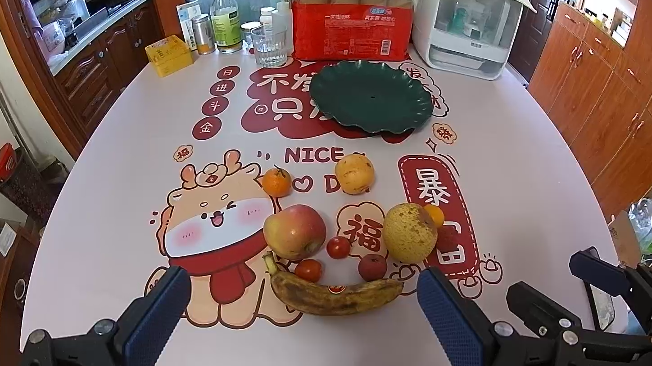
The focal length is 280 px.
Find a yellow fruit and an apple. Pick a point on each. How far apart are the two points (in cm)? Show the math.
Yellow fruit: at (355, 173), depth: about 34.6 cm
Apple: at (294, 232), depth: about 29.1 cm
Difference across the image: about 10.1 cm
Depth difference = 34.6 - 29.1 = 5.5 cm
Distance = sqrt(difference across the image^2 + depth difference^2) = sqrt(10.1^2 + 5.5^2) = 11.5 cm
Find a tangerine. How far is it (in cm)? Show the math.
Location: (276, 181)
Opposite edges: (272, 168), (281, 197)
Size in pixels = sqrt((281 - 272)^2 + (197 - 168)^2) = 30 px
True size: about 4.1 cm
Depth = focal length * true size / size in pixels = 280 * 4.1 / 30 = 38.3 cm
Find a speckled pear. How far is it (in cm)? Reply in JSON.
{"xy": [409, 232], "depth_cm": 28.5}
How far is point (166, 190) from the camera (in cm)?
39.6
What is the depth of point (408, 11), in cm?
50.1
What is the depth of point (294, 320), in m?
0.285
